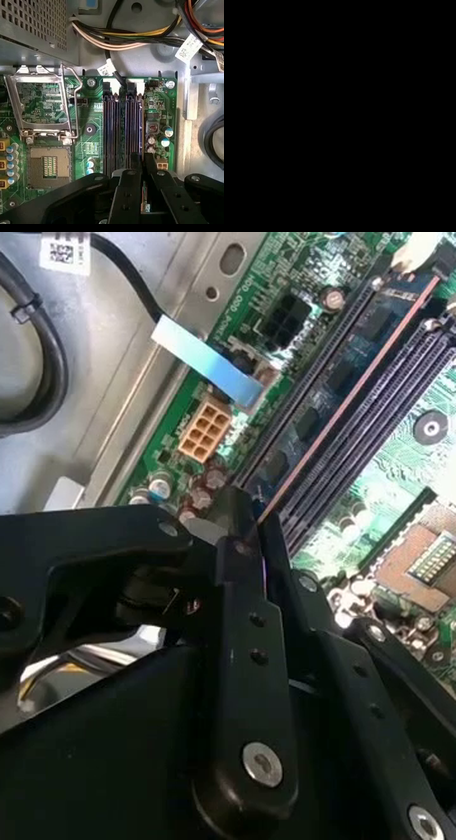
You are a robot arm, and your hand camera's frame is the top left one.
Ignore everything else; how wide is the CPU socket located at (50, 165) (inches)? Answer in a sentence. The physical width of the CPU socket located at (50, 165) comes out to 1.6 inches.
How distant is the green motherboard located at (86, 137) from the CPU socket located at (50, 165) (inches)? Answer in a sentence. The CPU socket located at (50, 165) and the green motherboard located at (86, 137) sit about 1.7 inches from each other.
